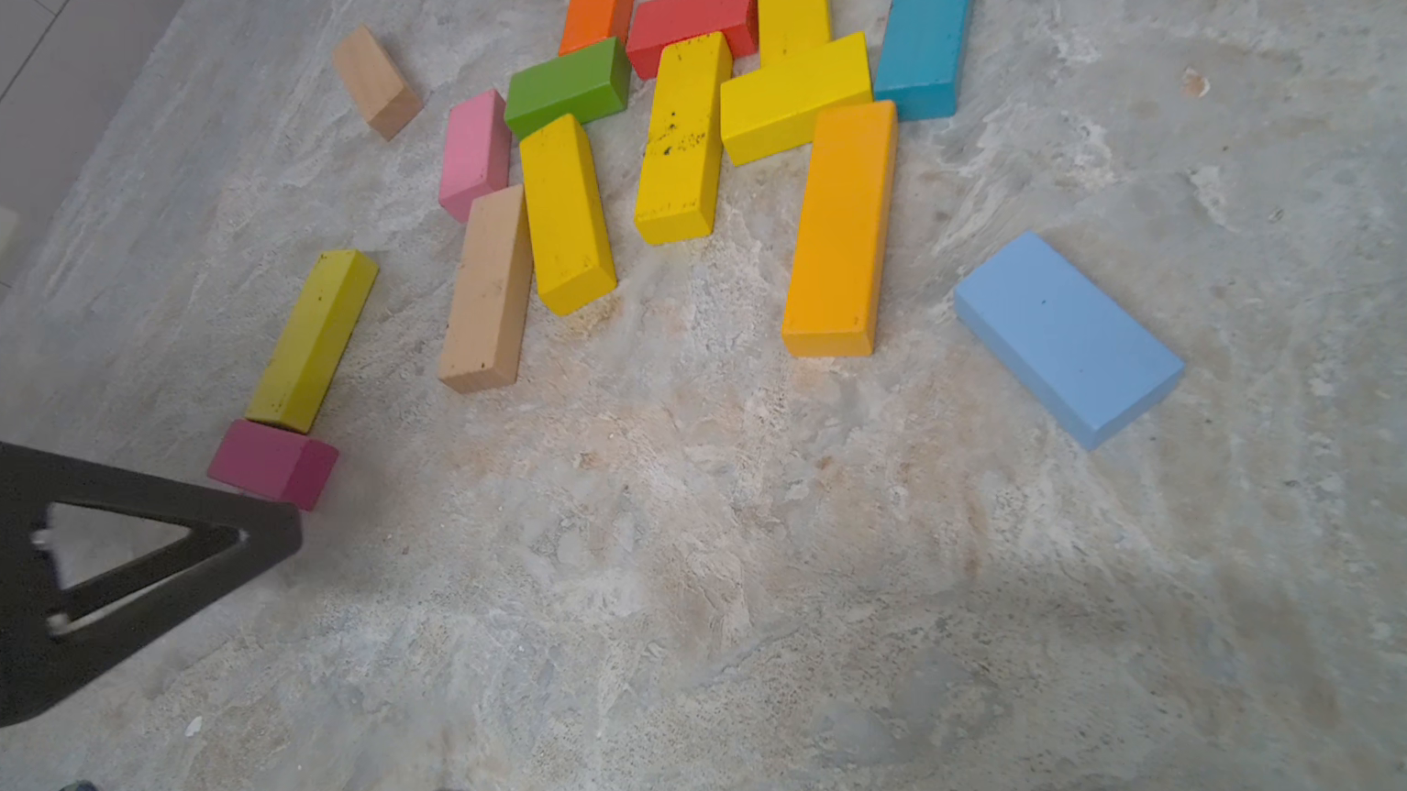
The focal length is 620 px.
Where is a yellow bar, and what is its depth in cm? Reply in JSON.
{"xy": [826, 325], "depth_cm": 20.6}
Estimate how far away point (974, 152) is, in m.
0.23
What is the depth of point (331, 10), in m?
0.46
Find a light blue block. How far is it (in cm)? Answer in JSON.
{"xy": [1071, 345], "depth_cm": 17.5}
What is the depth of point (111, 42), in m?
0.58
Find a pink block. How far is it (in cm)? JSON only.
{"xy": [478, 138], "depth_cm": 31.0}
